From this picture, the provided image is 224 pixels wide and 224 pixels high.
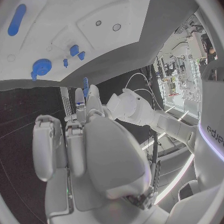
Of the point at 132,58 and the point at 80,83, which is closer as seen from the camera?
the point at 132,58

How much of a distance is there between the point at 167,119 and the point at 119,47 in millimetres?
421

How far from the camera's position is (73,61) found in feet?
0.709

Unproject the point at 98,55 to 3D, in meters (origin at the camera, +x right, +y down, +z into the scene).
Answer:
(-0.051, -0.177, 0.252)

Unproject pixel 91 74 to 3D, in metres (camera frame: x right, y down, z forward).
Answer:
(-0.126, -0.189, 0.420)

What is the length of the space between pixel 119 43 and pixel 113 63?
6.52 inches

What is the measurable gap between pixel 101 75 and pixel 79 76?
18.3 cm

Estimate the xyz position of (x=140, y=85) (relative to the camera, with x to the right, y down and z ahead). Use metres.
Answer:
(0.322, -0.241, 0.782)

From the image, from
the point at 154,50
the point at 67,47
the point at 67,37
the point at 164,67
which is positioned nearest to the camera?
the point at 67,37

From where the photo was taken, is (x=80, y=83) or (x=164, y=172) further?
(x=164, y=172)

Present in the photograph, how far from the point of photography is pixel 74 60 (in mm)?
217

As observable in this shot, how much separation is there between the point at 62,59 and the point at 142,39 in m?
0.291

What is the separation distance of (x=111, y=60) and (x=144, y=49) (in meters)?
0.171

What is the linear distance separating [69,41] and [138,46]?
27.0 centimetres

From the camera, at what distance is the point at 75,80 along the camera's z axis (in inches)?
15.93

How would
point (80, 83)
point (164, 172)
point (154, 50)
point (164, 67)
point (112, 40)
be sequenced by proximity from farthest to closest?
1. point (164, 67)
2. point (164, 172)
3. point (80, 83)
4. point (154, 50)
5. point (112, 40)

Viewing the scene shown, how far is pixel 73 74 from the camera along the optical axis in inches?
12.30

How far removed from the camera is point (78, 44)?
0.488 feet

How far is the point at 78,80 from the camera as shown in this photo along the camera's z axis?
1.369 feet

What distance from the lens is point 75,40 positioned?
13.5 centimetres

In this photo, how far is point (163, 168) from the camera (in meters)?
2.094

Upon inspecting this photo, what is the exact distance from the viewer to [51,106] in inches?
26.27

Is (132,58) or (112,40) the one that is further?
(132,58)
